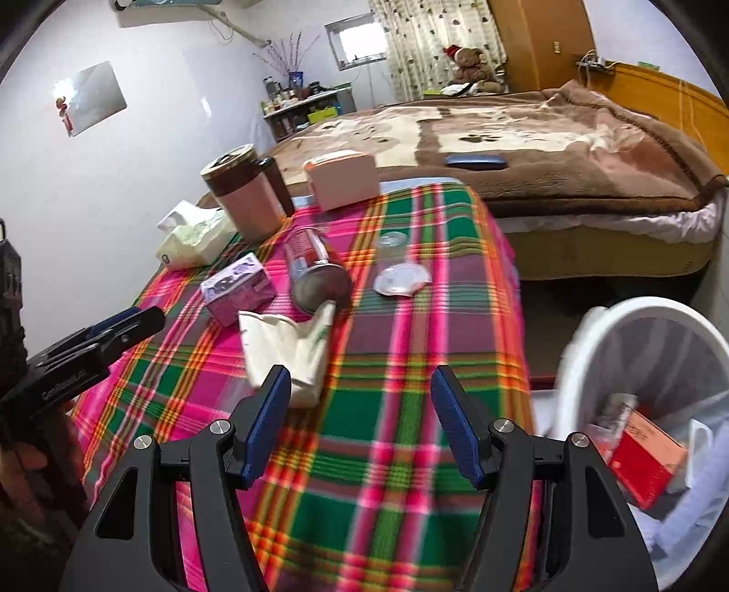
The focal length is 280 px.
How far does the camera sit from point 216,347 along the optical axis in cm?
25.0

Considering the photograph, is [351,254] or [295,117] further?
[295,117]

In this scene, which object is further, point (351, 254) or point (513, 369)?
point (351, 254)

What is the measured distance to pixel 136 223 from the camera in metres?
1.063

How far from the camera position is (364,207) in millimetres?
363

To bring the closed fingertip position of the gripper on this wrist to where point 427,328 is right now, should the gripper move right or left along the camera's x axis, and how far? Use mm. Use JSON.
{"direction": "right", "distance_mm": 49}

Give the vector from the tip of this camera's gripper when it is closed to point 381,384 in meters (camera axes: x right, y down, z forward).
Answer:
(0.015, 0.017, 0.050)

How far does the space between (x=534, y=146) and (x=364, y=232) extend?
2.075ft

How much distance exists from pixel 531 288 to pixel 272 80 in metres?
2.626

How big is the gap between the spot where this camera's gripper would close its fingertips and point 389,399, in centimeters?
5.1

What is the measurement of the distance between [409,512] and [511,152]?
750 mm

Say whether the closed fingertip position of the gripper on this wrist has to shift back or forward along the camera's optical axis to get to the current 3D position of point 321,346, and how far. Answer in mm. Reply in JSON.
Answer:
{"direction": "forward", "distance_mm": 48}

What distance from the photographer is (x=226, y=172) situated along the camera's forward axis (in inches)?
12.04

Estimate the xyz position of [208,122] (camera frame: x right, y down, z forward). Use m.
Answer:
(-1.002, -1.215, 1.412)

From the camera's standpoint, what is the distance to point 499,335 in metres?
0.176

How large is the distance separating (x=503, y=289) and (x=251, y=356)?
195 millimetres

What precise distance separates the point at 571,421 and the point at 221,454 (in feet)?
0.564

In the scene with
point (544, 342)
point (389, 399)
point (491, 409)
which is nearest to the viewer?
point (491, 409)

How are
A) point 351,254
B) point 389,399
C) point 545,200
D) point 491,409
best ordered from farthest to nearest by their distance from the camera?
point 545,200
point 351,254
point 389,399
point 491,409

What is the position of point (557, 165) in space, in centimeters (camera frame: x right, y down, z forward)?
(41.5, -28.5, 42.2)

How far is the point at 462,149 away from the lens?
629mm

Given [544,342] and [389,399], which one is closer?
[389,399]

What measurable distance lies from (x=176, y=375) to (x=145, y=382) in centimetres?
5.7

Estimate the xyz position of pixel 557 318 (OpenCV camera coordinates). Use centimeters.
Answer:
(57.4, 4.4, 65.8)

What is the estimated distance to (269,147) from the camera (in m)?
2.052

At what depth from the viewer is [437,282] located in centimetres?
22.6

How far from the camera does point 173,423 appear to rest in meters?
0.196
